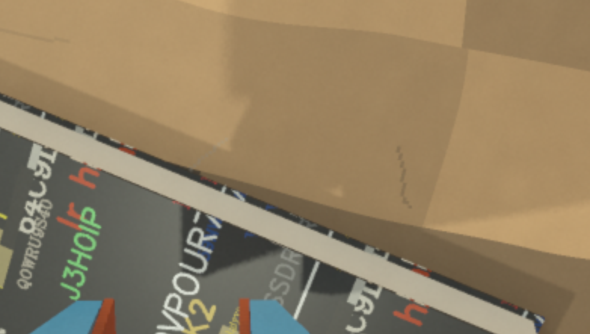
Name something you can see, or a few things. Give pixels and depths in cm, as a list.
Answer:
- book [26, 222]: 17.9 cm

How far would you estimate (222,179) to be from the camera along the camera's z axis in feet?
0.635

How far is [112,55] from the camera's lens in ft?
0.629

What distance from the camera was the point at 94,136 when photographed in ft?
0.641

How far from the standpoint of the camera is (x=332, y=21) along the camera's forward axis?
0.182 metres

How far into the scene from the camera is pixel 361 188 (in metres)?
0.189

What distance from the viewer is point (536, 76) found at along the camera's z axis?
0.583 feet

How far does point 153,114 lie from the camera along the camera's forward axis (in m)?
0.193

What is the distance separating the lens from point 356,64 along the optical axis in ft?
0.601
